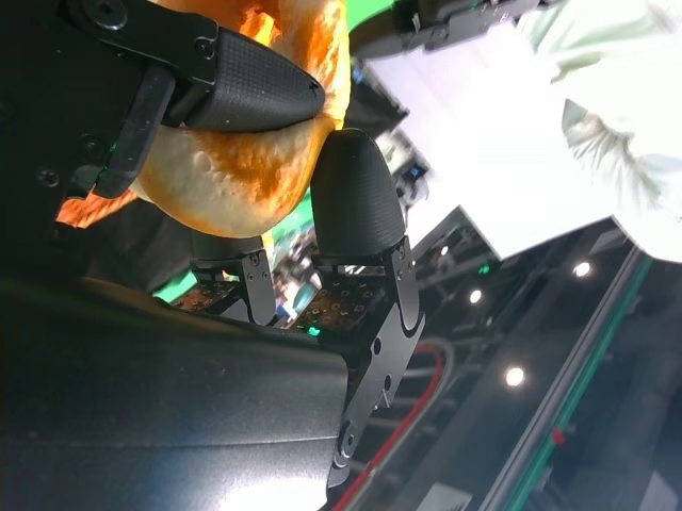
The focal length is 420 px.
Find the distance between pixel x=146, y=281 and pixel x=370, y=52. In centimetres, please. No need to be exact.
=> Roughly 69 centimetres
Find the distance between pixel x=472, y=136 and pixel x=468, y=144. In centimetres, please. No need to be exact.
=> Roughly 6 centimetres
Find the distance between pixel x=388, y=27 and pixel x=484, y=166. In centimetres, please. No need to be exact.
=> Roughly 256 centimetres
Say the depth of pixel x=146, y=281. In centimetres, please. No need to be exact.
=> Roughly 78 centimetres
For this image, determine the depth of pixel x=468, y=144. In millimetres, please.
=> Roughly 2545 millimetres
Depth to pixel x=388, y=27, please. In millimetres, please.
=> Roughly 216 millimetres
